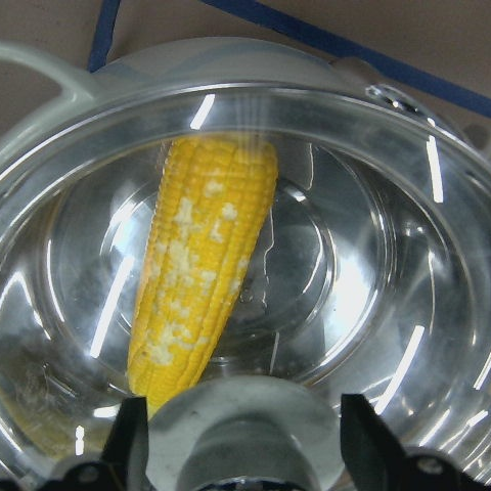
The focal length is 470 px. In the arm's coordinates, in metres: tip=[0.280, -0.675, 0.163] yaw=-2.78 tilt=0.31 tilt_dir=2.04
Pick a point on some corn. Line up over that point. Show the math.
Corn: pixel (216, 194)
Spot straight below the gripper: (227, 309)
Offset right in the picture: about -0.004 m
Offset up in the picture: about 0.059 m
Picture right, in the arm's axes = (cos(yaw), sin(yaw)) = (cos(-2.78), sin(-2.78)) = (-0.935, -0.354)
Picture up, in the arm's axes = (-sin(yaw), cos(yaw)) = (0.354, -0.935)
Move = offset right * picture right + offset up * picture up = -0.004 * (-0.935, -0.354) + 0.059 * (0.354, -0.935) = (0.025, -0.054) m
Goal = tip + move = (0.280, -0.675) + (0.025, -0.054) = (0.305, -0.729) m
Length of the move = sqrt(0.025^2 + (-0.054)^2) = 0.060 m
Lined up to begin with (within 0.02 m)? 0.060 >= 0.02, so no
